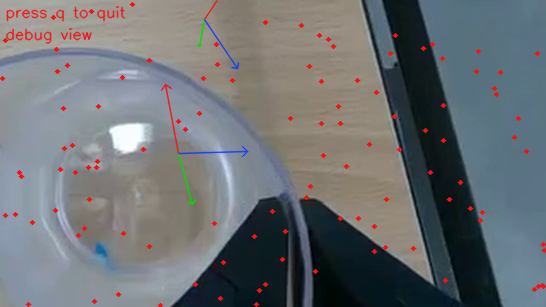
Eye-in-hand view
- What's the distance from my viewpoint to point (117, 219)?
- 16.9 cm, roughly.
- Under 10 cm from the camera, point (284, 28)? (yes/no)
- No.
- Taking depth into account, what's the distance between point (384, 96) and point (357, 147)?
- approx 2.1 cm
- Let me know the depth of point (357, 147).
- It's roughly 18.6 cm from the lens.
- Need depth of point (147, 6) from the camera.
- The camera is 18.4 cm from point (147, 6).
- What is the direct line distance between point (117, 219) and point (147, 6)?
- roughly 7.2 cm
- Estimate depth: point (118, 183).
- Somewhere near 17.1 cm.
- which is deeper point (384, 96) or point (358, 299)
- I'd go with point (384, 96).
